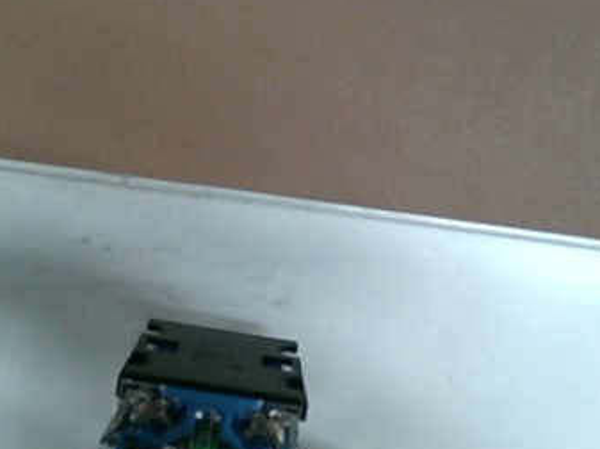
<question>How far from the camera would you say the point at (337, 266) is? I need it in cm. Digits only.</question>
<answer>15.1</answer>
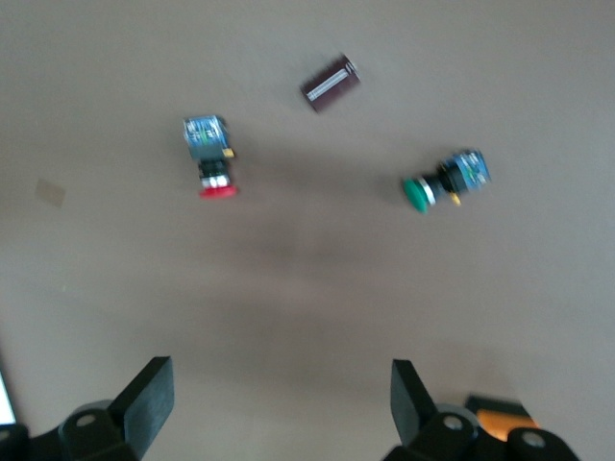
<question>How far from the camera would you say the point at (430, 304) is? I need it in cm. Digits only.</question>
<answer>44.5</answer>
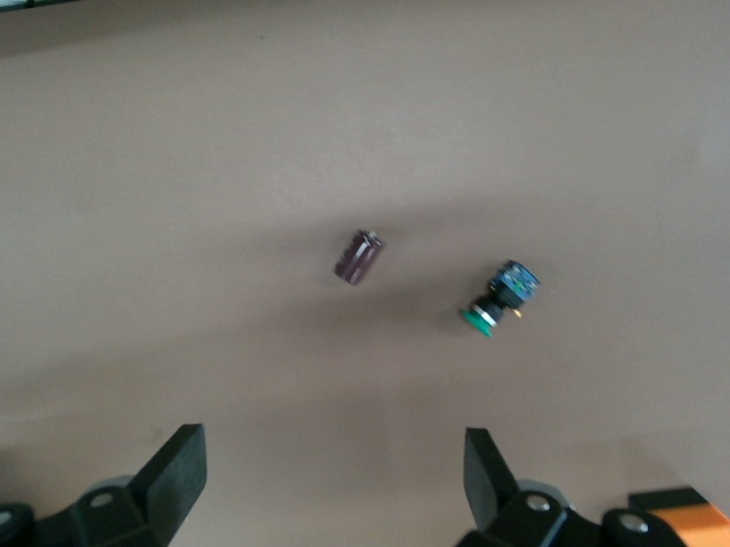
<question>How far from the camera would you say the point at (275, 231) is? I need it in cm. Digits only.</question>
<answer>45.9</answer>
